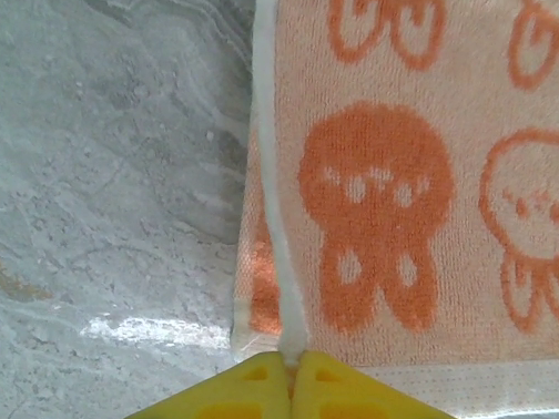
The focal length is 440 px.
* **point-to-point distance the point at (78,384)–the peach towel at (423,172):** 5.3 in
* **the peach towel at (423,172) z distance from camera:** 5.3 in
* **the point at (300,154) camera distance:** 5.1 in
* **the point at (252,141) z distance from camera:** 5.4 in
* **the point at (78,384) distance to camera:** 5.8 in
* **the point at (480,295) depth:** 5.5 in
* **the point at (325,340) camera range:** 5.1 in
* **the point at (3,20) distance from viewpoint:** 4.9 in
